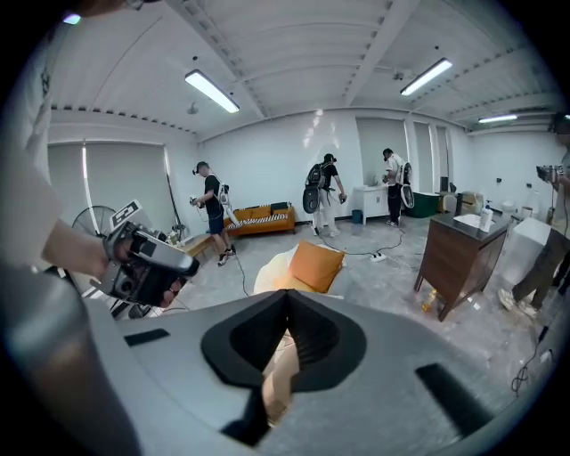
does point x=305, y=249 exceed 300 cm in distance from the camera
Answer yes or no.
No
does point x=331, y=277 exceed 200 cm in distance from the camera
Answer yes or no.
No
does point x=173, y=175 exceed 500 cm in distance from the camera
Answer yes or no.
No
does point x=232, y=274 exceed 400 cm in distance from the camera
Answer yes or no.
No
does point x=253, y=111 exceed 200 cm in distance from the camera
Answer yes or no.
Yes
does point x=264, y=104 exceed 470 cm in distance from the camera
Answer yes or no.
No
